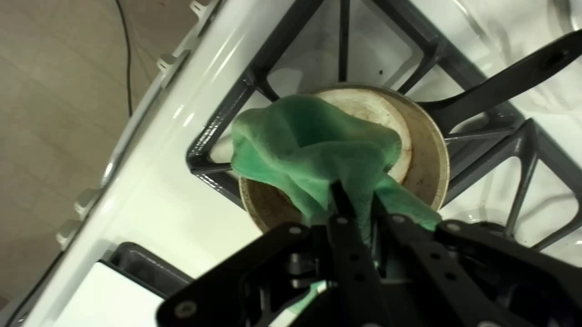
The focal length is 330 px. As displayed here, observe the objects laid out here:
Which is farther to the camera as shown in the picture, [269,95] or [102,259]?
[102,259]

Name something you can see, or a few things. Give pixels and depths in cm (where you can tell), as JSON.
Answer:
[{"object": "cloth", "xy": [309, 141]}, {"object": "pot", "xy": [444, 168], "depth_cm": 25.8}]

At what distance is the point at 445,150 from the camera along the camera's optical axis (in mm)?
250

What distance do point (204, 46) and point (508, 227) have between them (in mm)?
351

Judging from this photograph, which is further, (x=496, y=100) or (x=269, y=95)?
(x=269, y=95)

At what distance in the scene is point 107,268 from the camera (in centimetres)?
40.9

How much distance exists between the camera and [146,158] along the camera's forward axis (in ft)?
1.23

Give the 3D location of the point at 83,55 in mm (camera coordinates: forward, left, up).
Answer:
(1344, 842, 444)

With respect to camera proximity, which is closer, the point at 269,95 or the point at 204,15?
the point at 269,95

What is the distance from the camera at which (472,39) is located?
28.9cm

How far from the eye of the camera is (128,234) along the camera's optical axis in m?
0.43

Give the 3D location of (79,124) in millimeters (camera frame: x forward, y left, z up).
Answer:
(1491, 953, 183)

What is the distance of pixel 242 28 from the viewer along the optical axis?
30.1 cm

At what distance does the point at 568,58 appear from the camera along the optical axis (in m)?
0.23

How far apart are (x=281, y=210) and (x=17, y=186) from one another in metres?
1.95

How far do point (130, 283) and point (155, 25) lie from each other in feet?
3.71

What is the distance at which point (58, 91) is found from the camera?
1.43 meters

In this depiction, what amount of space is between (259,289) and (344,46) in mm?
231
